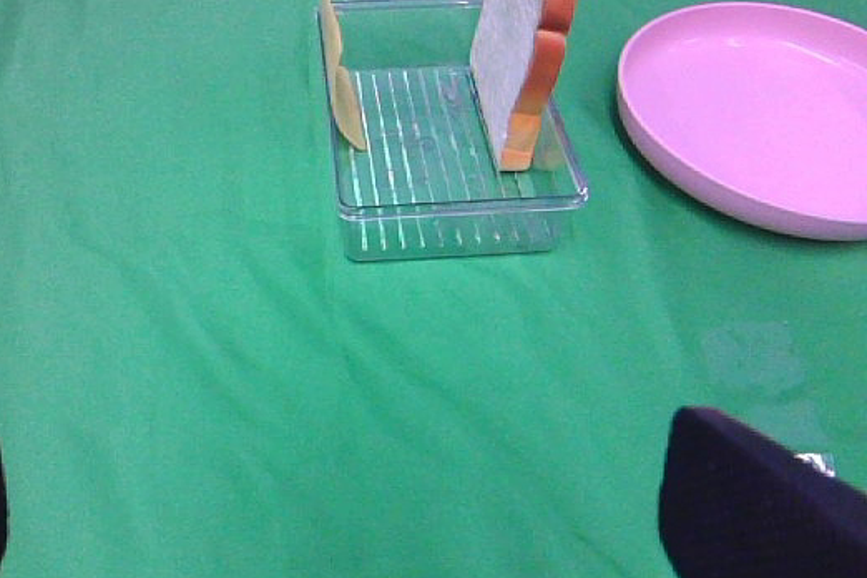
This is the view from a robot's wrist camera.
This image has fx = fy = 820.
Input: Quick one: is the tray at (392, 215) leftward of the tool tip? (Y/N)
Output: N.
Input: Is the tray at (392, 215) beyond where the jaws end up after a 0.22 meters advance along their pointing direction? (Y/N)
Output: Y.
